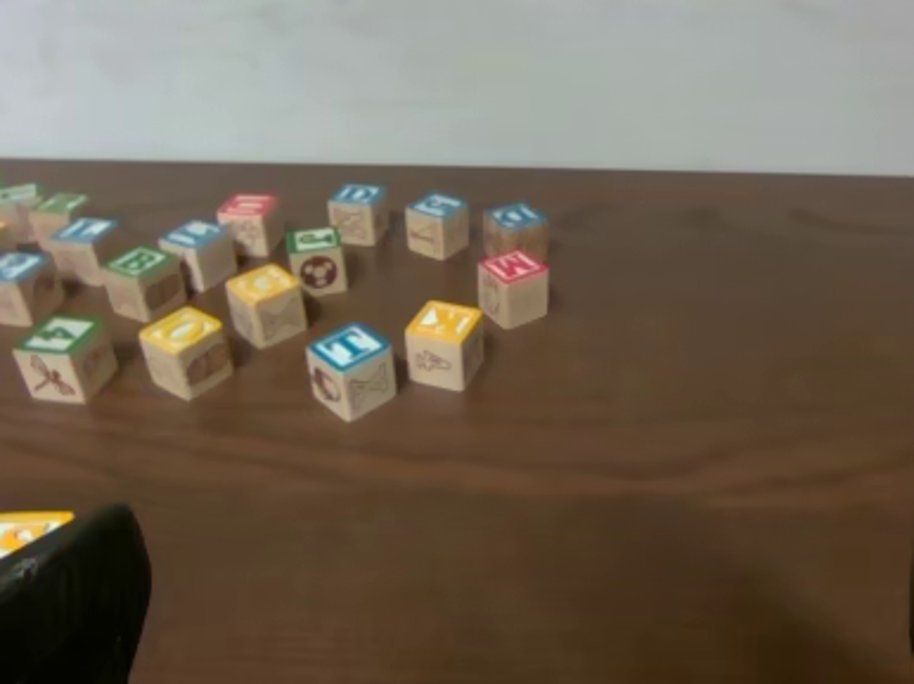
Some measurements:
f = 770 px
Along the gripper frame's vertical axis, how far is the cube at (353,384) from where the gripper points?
Down: 4.5 inches

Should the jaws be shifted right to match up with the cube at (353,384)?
Nope

